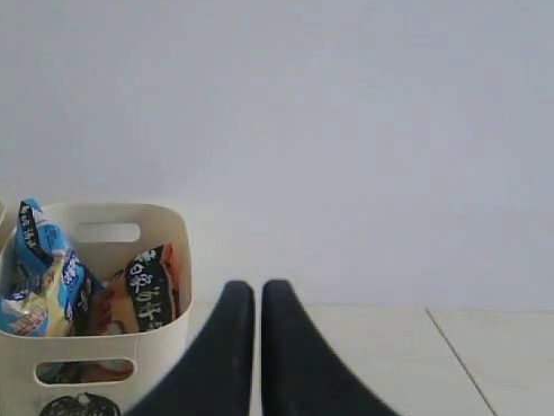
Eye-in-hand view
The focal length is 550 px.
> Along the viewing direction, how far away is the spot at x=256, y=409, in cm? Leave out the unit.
10.7
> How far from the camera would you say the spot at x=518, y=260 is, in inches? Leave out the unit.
30.6
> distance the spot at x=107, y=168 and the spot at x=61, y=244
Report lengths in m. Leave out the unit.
0.144
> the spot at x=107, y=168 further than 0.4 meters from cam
yep
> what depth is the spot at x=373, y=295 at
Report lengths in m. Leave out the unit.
0.778
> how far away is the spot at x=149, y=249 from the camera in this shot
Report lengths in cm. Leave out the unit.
68.1
